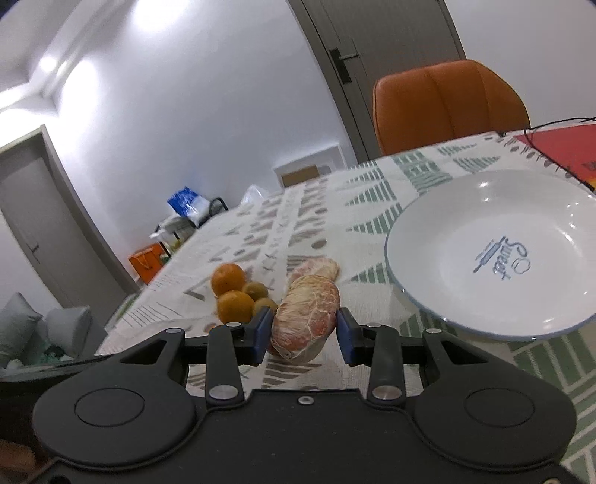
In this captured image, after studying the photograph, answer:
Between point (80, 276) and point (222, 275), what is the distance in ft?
8.352

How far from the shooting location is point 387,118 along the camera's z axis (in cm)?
62.6

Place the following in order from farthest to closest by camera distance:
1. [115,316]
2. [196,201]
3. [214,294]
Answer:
[115,316] → [196,201] → [214,294]

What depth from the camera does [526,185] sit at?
205 millimetres

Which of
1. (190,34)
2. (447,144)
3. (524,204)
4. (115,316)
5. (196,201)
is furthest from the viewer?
(115,316)

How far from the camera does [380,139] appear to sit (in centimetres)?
63.2

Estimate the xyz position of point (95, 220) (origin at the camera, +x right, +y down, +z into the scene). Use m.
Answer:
(-2.005, -0.244, 2.072)

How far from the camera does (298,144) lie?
1.661 m

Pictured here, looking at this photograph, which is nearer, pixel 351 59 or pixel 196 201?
pixel 351 59

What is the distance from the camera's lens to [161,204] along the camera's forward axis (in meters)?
2.035

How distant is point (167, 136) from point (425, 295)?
2060mm

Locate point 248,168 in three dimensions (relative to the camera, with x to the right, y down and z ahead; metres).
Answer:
(-0.391, -0.519, 1.797)

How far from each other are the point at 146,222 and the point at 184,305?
2223mm

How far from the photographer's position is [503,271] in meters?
0.177

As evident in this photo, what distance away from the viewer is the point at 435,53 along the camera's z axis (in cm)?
119.5

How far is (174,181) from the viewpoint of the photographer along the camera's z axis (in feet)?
6.275

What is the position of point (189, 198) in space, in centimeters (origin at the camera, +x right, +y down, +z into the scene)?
(-84.4, -34.4, 186.4)

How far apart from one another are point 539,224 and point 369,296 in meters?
0.176

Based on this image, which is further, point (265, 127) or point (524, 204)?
point (265, 127)

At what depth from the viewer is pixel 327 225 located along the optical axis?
1.160ft

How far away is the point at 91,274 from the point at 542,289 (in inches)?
113.85

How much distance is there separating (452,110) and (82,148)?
2787 millimetres
